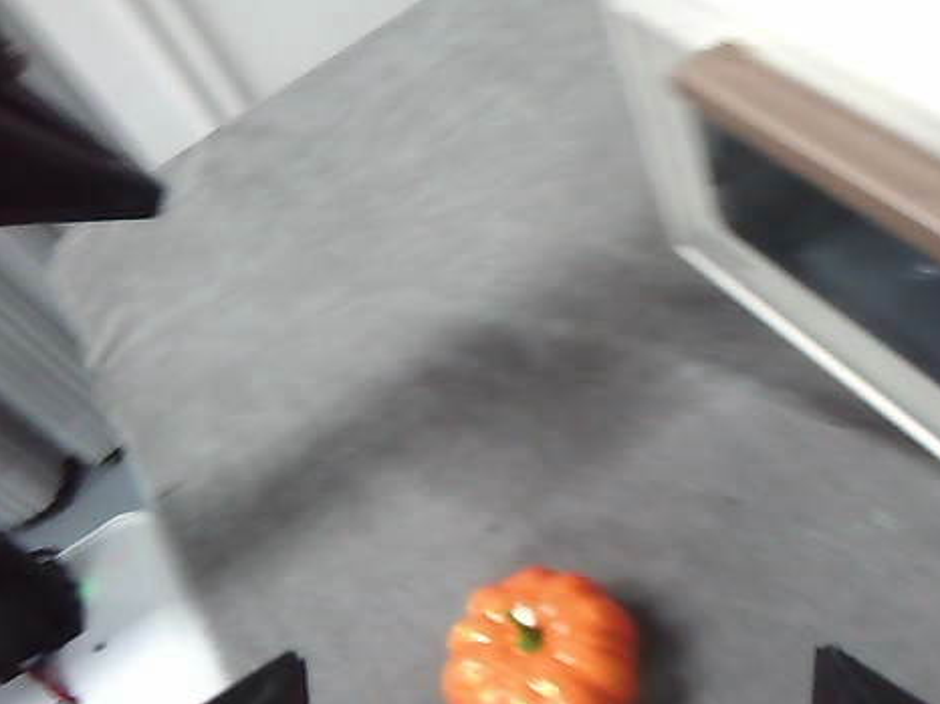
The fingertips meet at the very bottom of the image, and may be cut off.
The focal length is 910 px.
How far is the pumpkin displaced sideways from the gripper fingers?

For the pumpkin: 0.8 cm to the left.

How big is the sideways gap from the hand to the steamer, and which way?

Approximately 9.7 cm to the right.

how far is the pumpkin in front of gripper along the direction its pointing

Roughly 20.5 cm ahead of the tips.

From the wrist camera's point of view, how high or low is the steamer relative to the gripper's aim?

Nudge it 4.7 cm up.

By how much should the gripper move forward to bring its tips level with the steamer?

Roughly 16.0 cm.

